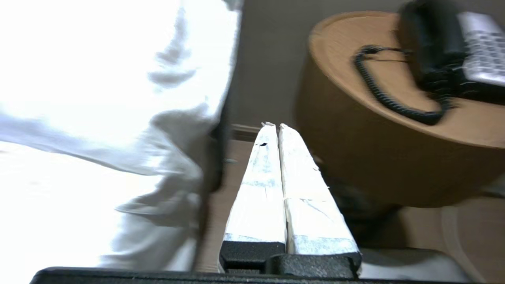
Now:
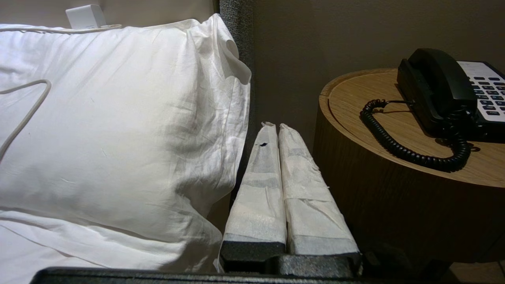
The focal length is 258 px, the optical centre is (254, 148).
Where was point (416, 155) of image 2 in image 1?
[404, 107]
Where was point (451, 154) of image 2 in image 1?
[436, 108]
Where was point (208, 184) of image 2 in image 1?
[186, 118]
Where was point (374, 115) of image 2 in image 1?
[366, 61]
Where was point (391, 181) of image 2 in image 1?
[374, 130]
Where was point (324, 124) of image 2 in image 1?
[314, 66]
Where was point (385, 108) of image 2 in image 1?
[379, 55]
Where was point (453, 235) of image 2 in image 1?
[419, 185]
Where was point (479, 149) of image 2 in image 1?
[462, 106]
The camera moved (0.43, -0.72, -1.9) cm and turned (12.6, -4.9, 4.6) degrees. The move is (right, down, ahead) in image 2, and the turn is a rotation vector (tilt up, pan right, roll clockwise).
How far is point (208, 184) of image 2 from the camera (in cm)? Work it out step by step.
Match in image 1: (186, 118)
Lens distortion: small
With the camera's turn undone = (186, 118) rotated by (-12.6, 4.9, -4.6) degrees = (209, 180)
Shift in y = 180 - 184 = -4 px, too small to triangulate
Estimated depth ~ 33.6 cm
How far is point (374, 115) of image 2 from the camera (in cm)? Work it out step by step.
Match in image 1: (366, 61)
Lens distortion: small
With the camera's turn undone = (366, 61) rotated by (-12.6, 4.9, -4.6) degrees = (381, 109)
Shift in x = 381 - 374 = 7 px, too small to triangulate
Estimated depth ~ 45.5 cm
